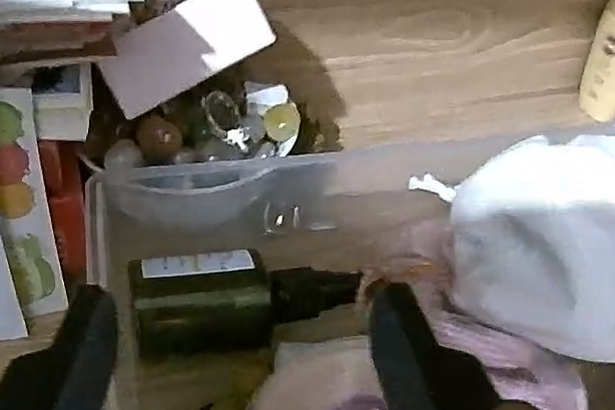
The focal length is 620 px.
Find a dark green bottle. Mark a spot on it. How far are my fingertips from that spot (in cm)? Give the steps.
Where the fingertips would meet: at (244, 302), depth ≈ 13.1 cm
Dark green bottle: at (198, 300), depth ≈ 22.0 cm
Forward = object depth - fingertip depth = 22.0 - 13.1 = 8.9 cm
Right of the fingertips ≈ -1.7 cm
Down from the fingertips ≈ 2.3 cm
Total distance = √(forward² + right² + down²) = √(8.9² + (-1.7)² + 2.3²) = 9.3 cm
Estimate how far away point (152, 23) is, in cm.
24.5
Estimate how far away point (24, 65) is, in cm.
20.4
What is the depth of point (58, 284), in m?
0.25
